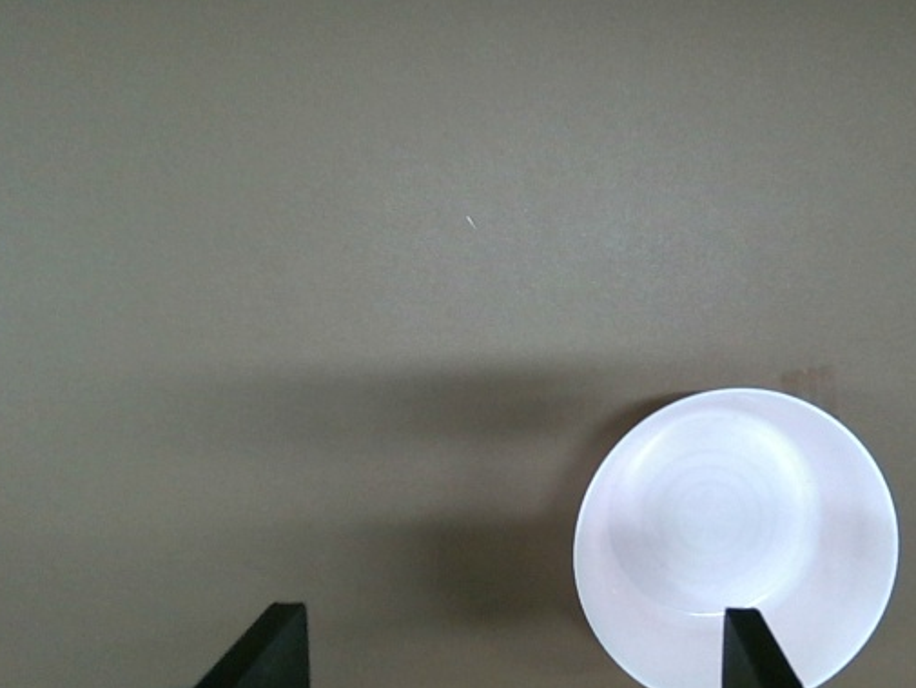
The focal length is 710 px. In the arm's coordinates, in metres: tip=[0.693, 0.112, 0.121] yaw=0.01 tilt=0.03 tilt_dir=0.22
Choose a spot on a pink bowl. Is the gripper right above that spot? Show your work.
Pink bowl: at (735, 547)
Where the gripper would land: (528, 478)
Error right in the picture ≈ 0.088 m
Error up in the picture ≈ -0.033 m
Picture right, in the arm's axes = (cos(yaw), sin(yaw)) = (cos(0.01), sin(0.01)) = (1.000, 0.010)
Picture up, in the arm's axes = (-sin(yaw), cos(yaw)) = (-0.010, 1.000)
Move = error right · picture right + error up · picture up = 0.088 · (1.000, 0.010) + (-0.033) · (-0.010, 1.000) = (0.088, -0.032) m
Goal = tip + move = (0.693, 0.112) + (0.088, -0.032) = (0.781, 0.080) m
Distance to move = √(0.088² + (-0.032)²) = 0.094 m
Lined up (within 0.02 m)? 0.094 ≥ 0.02, so no
